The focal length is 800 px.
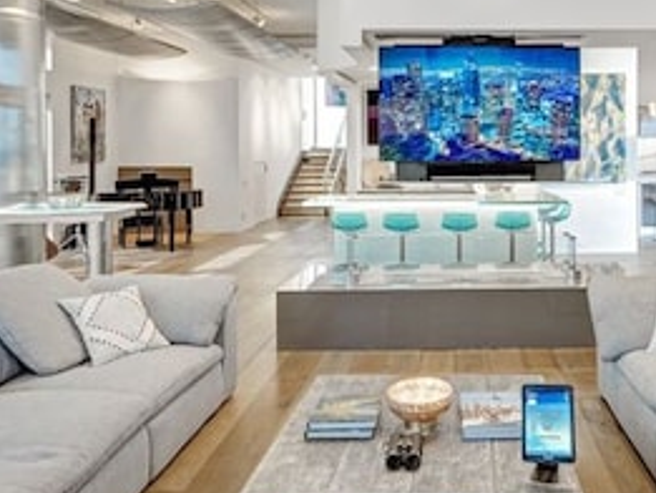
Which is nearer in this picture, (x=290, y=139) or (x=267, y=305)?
(x=267, y=305)

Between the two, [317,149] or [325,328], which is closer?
[325,328]

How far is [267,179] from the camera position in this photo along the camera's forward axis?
49.0ft

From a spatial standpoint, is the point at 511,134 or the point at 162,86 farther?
the point at 162,86

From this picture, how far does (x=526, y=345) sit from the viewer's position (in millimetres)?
5518

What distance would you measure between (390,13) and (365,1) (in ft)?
0.66

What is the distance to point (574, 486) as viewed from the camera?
2519 millimetres

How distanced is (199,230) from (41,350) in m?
9.61

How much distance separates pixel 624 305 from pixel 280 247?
7.76 metres

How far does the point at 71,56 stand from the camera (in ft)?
39.3

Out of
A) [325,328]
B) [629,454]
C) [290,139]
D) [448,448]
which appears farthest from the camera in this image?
[290,139]

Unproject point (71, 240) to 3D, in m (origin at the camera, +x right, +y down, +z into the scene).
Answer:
(-3.48, -0.17, 12.19)

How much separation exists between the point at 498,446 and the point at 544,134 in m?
3.90

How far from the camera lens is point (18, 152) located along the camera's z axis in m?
7.00

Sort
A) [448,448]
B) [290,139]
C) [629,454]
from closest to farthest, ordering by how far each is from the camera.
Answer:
[448,448] < [629,454] < [290,139]

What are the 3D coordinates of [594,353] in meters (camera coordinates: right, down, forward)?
(1.79, 0.72, 5.28)

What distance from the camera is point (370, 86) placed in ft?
37.5

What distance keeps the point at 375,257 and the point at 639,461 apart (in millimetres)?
3462

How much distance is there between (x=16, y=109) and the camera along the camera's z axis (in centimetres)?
696

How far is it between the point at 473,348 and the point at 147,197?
24.5 feet

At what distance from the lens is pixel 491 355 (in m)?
5.38

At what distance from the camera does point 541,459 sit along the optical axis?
8.40ft

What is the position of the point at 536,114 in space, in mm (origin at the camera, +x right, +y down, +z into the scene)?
(1684, -1057, 6208)
